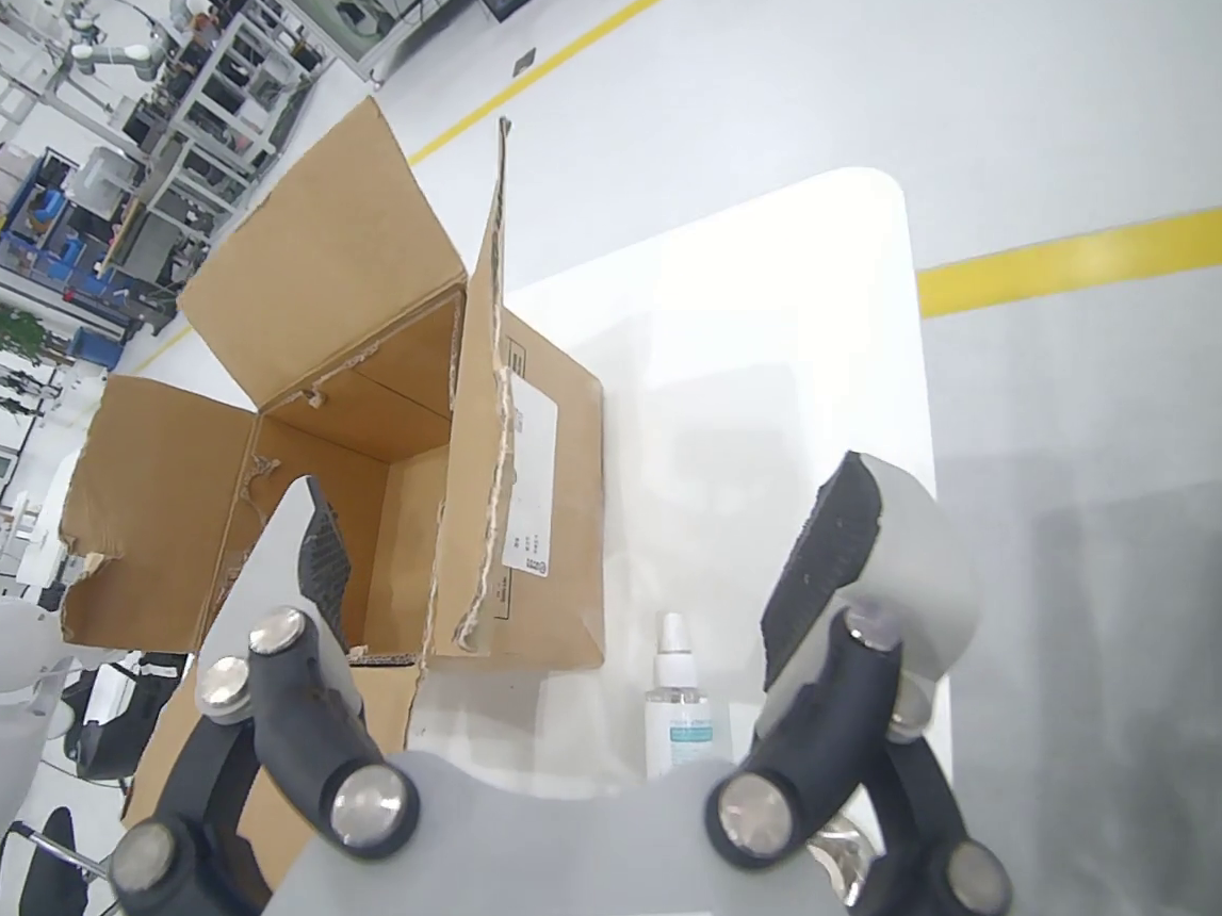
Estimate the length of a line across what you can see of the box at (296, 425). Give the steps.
True span ≈ 42.4 cm
Edge pixels: (91, 427), (600, 423)
Span in the image = √((600 - 91)² + (427 - 423)²) = 509 px
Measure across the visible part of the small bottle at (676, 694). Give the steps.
True span ≈ 3.4 cm
Edge pixels: (646, 696), (704, 693)
Span in the image = √((704 - 646)² + (696 - 693)²) = 58 px
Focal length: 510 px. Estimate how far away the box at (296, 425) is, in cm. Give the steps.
Distance = focal length · true span / span in the image = 510 · 42.4 / 509 = 42.5 cm
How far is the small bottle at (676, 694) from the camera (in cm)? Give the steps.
Distance = focal length · true span / span in the image = 510 · 3.4 / 58 = 29.9 cm
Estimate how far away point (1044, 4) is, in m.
0.870
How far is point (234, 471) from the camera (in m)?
0.467
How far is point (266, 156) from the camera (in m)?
3.971
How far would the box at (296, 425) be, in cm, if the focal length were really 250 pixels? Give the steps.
Distance = focal length · true span / span in the image = 250 · 42.4 / 509 = 20.8 cm
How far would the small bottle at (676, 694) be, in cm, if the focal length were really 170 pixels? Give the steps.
Distance = focal length · true span / span in the image = 170 · 3.4 / 58 = 10.0 cm
